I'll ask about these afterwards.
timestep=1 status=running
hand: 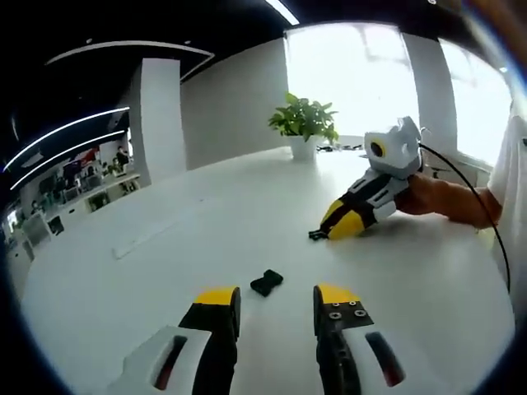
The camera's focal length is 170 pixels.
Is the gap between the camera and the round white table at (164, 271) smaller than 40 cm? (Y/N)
Y
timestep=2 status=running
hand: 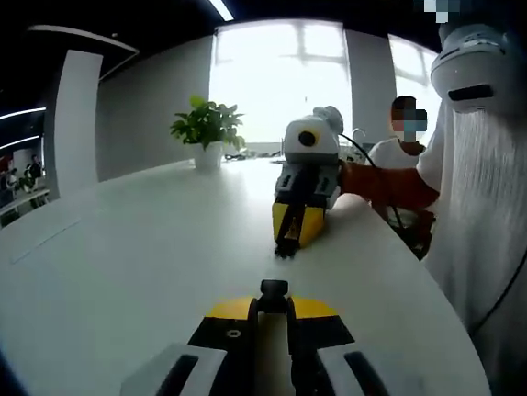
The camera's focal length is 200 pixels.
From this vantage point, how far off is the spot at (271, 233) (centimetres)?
24.4 cm
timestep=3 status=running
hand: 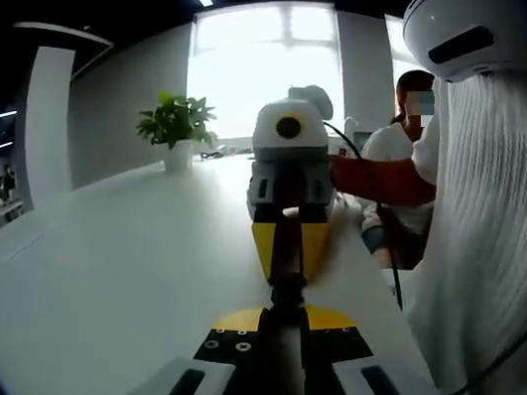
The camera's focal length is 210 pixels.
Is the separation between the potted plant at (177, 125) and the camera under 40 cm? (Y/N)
N
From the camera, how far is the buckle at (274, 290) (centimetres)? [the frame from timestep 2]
12.8 cm
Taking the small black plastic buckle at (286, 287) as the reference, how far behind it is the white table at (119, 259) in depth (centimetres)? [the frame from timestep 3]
5.3 cm
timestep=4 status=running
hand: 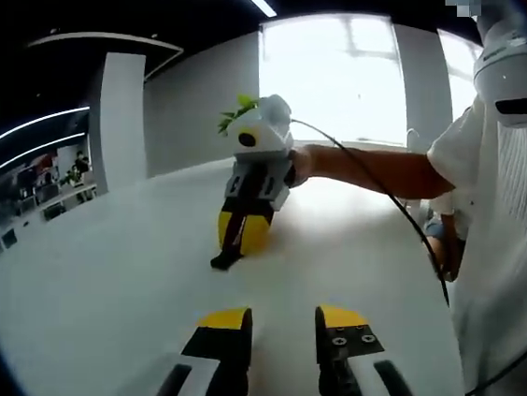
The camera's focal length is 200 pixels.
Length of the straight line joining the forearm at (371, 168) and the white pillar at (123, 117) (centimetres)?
284.4 cm
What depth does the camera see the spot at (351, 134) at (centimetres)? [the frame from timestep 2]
207.4 cm
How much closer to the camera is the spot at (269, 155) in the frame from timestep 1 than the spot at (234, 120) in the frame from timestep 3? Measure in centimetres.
108.0 cm
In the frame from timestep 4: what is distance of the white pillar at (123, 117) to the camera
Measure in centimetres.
198.4 cm
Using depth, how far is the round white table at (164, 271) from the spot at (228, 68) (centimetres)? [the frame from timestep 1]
308.4 cm
